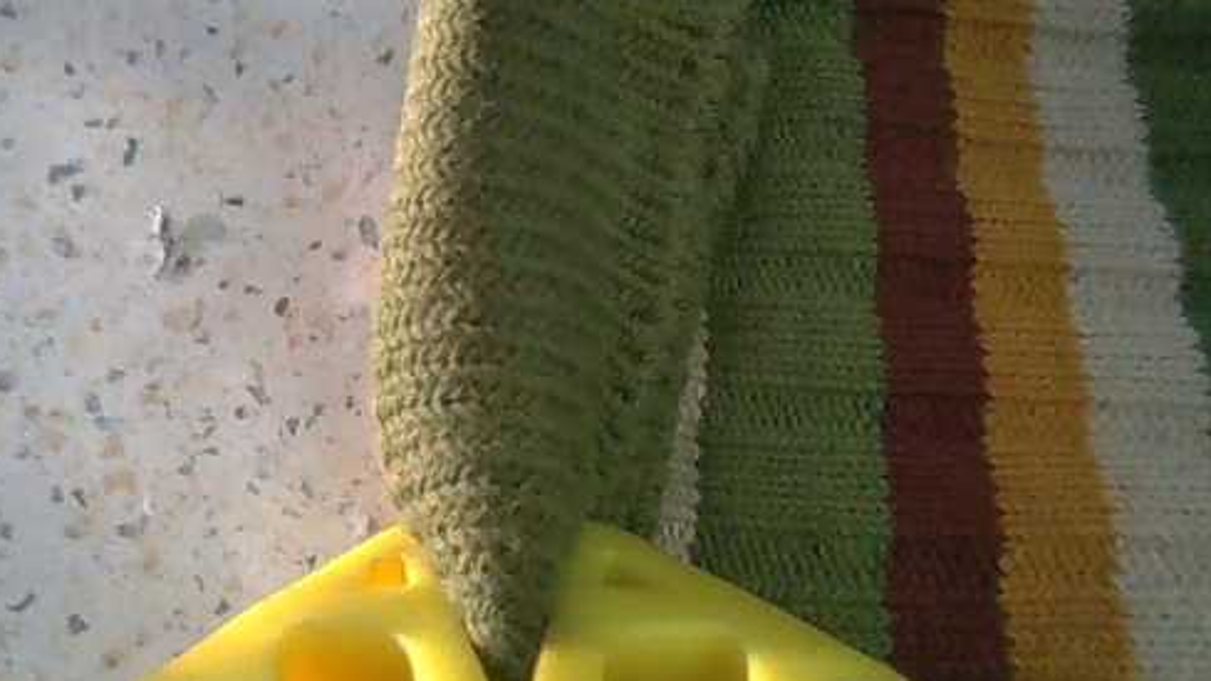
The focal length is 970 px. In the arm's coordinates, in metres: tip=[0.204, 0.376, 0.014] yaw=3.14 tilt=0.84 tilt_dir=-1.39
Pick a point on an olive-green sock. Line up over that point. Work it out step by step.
Olive-green sock: at (551, 243)
Where the gripper would land: (536, 588)
Gap right in the picture ≈ 0.007 m
Gap up in the picture ≈ 0.028 m
Picture right, in the arm's axes = (cos(yaw), sin(yaw)) = (cos(3.14), sin(3.14)) = (-1.000, 0.002)
Picture up, in the arm's axes = (-sin(yaw), cos(yaw)) = (-0.002, -1.000)
Move = gap right × picture right + gap up × picture up = 0.007 × (-1.000, 0.002) + 0.028 × (-0.002, -1.000) = (-0.007, -0.028) m
New position = tip + move = (0.204, 0.376) + (-0.007, -0.028) = (0.197, 0.348) m
Length of the move = √((-0.007)² + (-0.028)²) = 0.029 m
Lined up already (within 0.02 m)? 0.029 ≥ 0.02, so no
